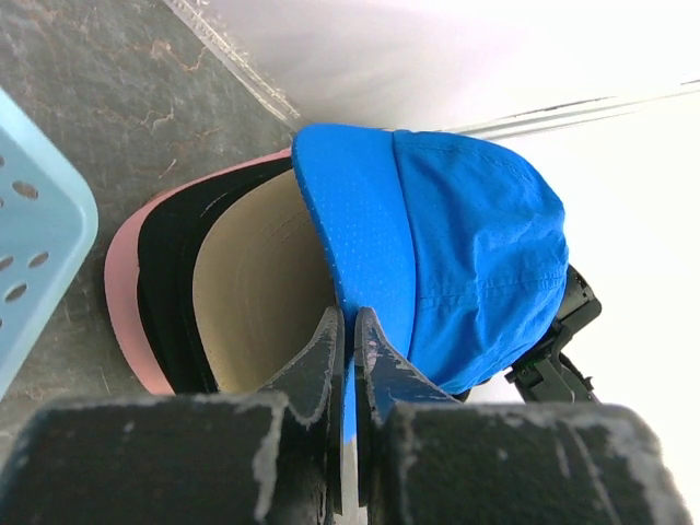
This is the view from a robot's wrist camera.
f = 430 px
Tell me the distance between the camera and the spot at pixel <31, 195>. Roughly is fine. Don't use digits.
Six inches
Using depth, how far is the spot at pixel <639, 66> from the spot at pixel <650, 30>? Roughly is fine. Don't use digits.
Five inches
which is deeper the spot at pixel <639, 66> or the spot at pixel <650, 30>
The spot at pixel <639, 66>
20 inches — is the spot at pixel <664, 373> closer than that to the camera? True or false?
False
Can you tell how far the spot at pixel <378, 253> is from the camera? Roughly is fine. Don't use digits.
Six inches
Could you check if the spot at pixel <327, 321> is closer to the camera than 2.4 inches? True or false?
False
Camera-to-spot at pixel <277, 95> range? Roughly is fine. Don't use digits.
Twenty-three inches
